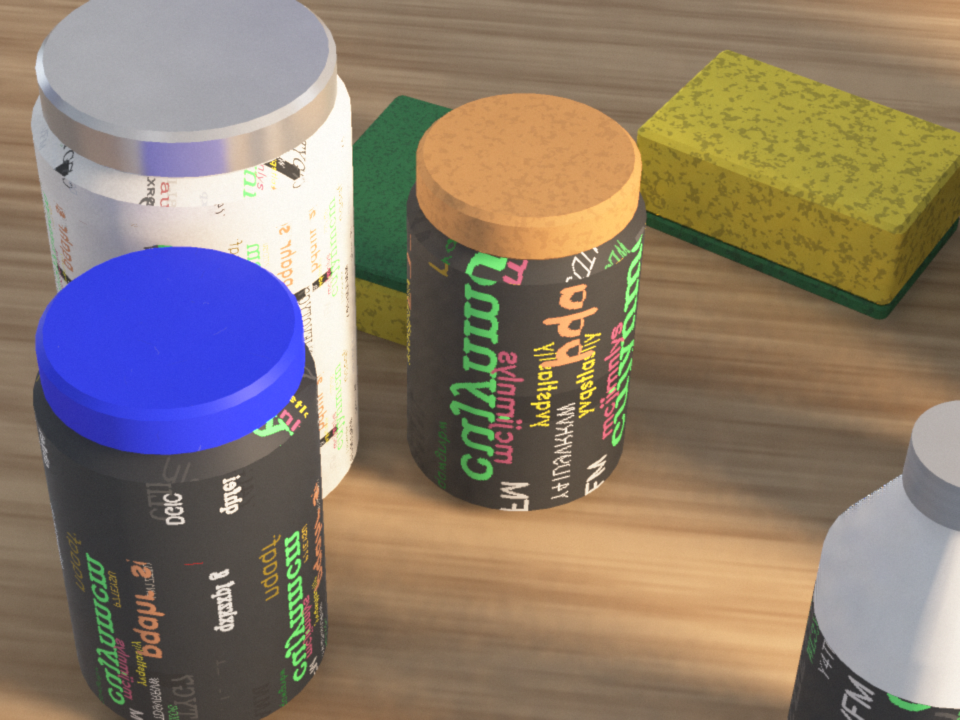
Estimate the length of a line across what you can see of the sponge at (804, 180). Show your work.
Actual size ~ 11.9 cm
Edges: (650, 118), (949, 238)
Size in the image = sqrt((949 - 650)**2 + (238 - 118)**2) = 322 px
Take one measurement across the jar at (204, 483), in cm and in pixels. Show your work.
Actual size ~ 7.0 cm
Edges: (48, 490), (321, 478)
Size in the image = sqrt((321 - 48)**2 + (490 - 478)**2) = 273 px
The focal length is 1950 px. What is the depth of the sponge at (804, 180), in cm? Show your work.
Distance from the camera = focal length * actual size / size in the image = 1950 * 11.9 / 322 = 72.1 cm
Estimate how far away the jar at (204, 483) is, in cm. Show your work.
Distance from the camera = focal length * actual size / size in the image = 1950 * 7.0 / 273 = 50.0 cm
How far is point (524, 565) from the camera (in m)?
0.59
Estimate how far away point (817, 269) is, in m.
0.69
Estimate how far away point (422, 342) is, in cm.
58.0
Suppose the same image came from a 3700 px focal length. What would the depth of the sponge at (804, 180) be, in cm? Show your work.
Distance from the camera = focal length * actual size / size in the image = 3700 * 11.9 / 322 = 136.7 cm
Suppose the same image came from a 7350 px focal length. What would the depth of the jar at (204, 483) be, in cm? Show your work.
Distance from the camera = focal length * actual size / size in the image = 7350 * 7.0 / 273 = 188.5 cm
